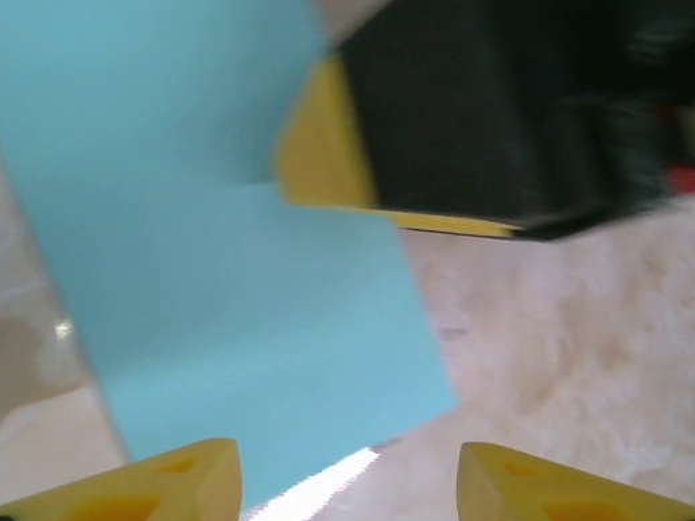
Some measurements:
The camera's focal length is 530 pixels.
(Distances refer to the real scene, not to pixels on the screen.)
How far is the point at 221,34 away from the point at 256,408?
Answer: Around 12.2 cm
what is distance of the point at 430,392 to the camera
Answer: Around 20.4 cm
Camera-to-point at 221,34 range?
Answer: Around 17.5 cm
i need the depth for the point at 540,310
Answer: Around 25.1 cm
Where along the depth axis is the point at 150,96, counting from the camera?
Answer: Around 16.0 cm
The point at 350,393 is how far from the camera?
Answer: Around 18.6 cm
